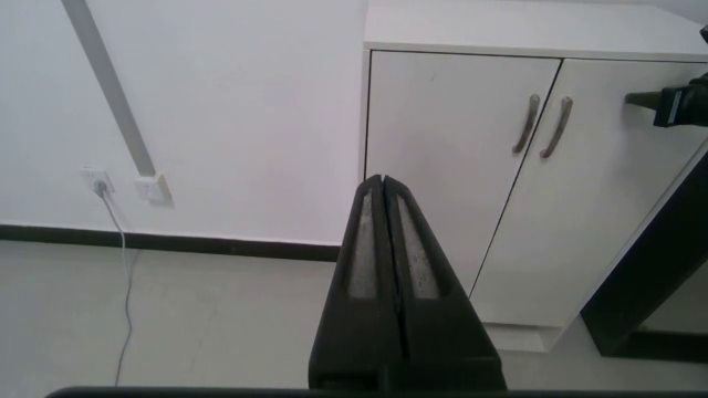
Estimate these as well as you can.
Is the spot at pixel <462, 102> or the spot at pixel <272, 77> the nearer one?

the spot at pixel <462, 102>

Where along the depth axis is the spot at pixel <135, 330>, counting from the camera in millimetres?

roughly 871 mm

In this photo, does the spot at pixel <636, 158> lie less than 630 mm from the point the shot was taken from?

yes

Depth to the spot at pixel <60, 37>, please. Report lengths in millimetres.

roughly 664 mm

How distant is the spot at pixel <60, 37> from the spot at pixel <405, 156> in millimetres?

roughly 678 mm

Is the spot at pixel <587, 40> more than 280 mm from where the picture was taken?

yes

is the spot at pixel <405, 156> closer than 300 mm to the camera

no

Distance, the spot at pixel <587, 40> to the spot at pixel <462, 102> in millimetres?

roughly 161 mm

